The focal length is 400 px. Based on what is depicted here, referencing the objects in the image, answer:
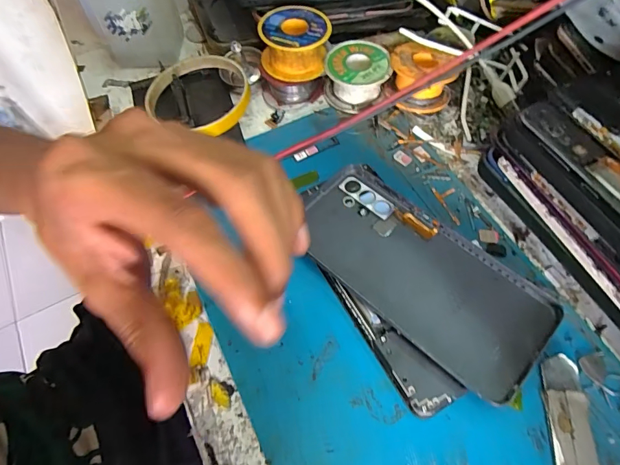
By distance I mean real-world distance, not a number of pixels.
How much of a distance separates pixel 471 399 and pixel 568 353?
6.5 centimetres

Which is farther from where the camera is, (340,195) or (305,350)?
(340,195)

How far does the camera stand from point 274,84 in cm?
32.5

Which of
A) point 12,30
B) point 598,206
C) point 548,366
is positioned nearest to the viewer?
point 598,206

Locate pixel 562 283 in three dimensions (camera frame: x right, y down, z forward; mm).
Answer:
(161, 32, 256)

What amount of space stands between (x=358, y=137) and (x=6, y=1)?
1.362 metres

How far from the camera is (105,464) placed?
380 millimetres

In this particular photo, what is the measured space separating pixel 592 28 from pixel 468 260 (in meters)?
0.188

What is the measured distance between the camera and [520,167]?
9.54 inches

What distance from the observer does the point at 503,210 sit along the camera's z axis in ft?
0.928

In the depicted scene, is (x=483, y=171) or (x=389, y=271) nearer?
(x=389, y=271)

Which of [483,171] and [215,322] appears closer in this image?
[215,322]

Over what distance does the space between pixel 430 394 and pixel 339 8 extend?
31.0 cm

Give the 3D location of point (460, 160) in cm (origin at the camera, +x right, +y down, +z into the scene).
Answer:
(11.5, -5.4, 30.4)

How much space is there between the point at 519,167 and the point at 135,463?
420 mm

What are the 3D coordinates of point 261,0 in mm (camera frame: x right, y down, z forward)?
(-40, -192, 331)

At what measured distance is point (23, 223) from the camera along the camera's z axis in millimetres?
1436

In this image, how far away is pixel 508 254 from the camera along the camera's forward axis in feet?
0.865

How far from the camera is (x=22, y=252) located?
4.774ft

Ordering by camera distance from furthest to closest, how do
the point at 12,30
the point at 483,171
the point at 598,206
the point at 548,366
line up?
the point at 12,30 > the point at 483,171 > the point at 548,366 > the point at 598,206

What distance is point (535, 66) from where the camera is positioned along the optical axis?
0.317 metres

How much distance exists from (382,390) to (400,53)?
9.82 inches

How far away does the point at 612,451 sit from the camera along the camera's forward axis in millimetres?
210
